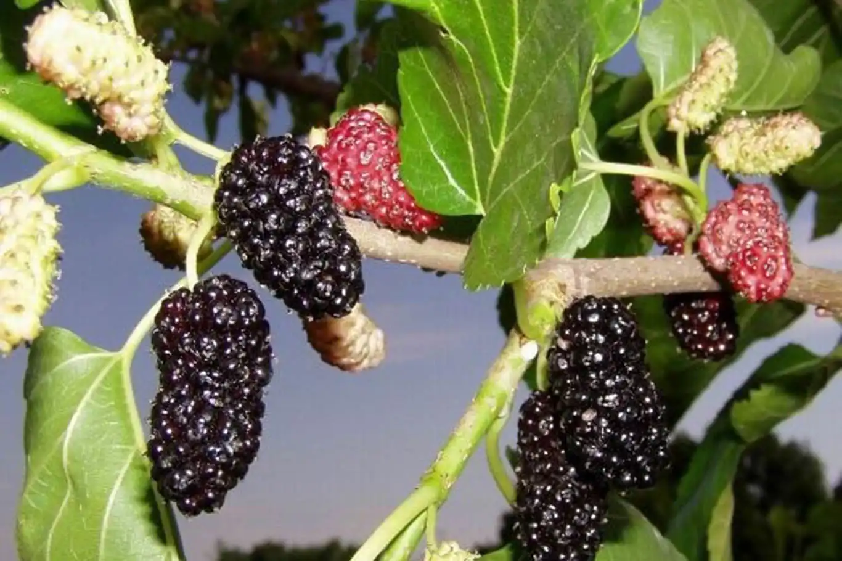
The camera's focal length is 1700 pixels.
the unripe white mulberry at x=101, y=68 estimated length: 0.017 metres
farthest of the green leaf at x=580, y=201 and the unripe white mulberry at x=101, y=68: the green leaf
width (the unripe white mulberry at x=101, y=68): 0.009 metres
